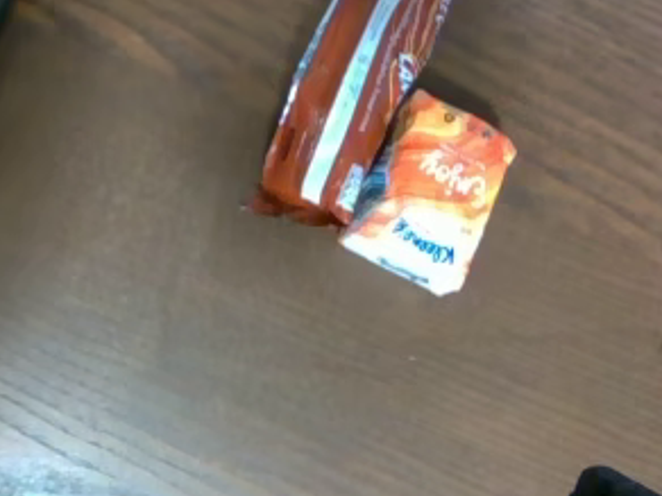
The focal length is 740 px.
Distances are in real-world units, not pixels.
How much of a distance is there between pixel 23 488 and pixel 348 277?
0.172 metres

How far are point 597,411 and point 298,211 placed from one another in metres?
0.165

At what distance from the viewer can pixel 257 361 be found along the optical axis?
33.0cm

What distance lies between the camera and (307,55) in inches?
12.91

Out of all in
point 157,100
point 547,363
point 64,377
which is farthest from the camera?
point 547,363

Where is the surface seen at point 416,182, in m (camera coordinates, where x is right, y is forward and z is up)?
(0.033, 0.315, 0.027)

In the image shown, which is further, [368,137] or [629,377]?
[629,377]

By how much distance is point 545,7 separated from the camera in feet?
1.224

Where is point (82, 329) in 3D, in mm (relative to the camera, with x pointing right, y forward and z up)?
(-111, 317, -37)

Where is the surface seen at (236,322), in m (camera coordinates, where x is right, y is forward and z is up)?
(-0.043, 0.330, -0.034)

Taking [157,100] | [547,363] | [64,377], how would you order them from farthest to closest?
[547,363], [157,100], [64,377]

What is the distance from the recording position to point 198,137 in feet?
1.100

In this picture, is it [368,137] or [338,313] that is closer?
[368,137]

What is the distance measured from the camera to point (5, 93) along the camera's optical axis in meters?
0.320

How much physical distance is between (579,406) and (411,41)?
18.1 centimetres

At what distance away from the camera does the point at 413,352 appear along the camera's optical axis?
13.56 inches

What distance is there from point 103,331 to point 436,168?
16.0 cm

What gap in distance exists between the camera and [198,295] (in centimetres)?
32.8

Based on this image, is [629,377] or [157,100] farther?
[629,377]

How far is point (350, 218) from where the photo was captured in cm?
31.2

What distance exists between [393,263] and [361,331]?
4.0 centimetres

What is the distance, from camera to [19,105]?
0.321 m

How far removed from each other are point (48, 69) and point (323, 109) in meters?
0.129
